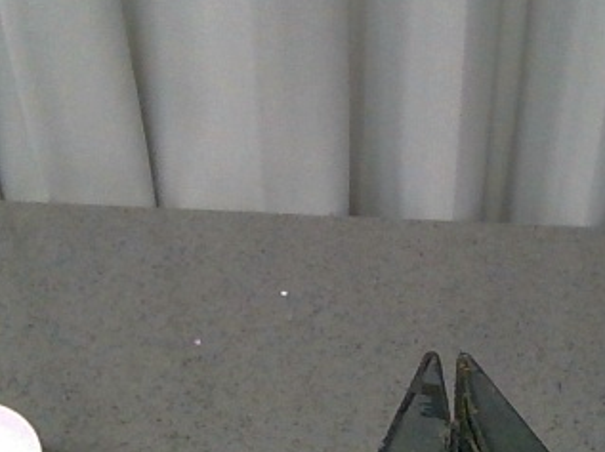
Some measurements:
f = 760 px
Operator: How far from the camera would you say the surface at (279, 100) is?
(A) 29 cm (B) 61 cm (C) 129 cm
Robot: (B)
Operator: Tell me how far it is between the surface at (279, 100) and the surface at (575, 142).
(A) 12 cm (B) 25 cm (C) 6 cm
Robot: (B)
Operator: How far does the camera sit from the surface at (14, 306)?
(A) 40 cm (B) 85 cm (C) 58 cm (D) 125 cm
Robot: (C)
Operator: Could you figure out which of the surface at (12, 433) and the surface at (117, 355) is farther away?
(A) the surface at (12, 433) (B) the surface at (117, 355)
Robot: (B)
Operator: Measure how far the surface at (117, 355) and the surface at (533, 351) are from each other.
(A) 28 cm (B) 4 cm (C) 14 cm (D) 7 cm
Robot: (A)
